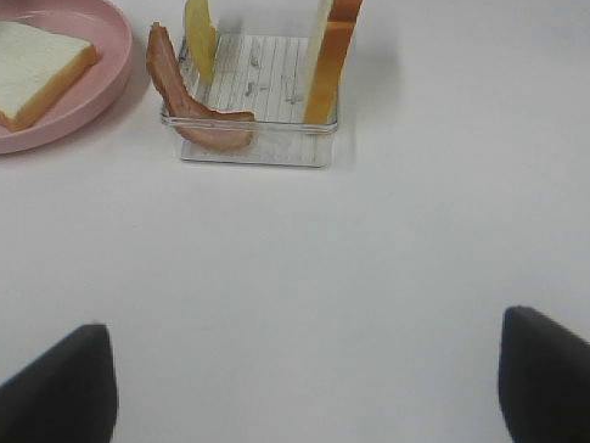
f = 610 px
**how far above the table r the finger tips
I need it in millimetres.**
roughly 241 mm

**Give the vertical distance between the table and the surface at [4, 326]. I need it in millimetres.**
roughly 0 mm

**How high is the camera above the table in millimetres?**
roughly 353 mm

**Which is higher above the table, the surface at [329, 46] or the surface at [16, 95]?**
the surface at [329, 46]

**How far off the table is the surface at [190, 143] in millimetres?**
roughly 16 mm

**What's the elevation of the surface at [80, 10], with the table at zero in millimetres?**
roughly 16 mm

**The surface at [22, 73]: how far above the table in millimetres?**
roughly 26 mm

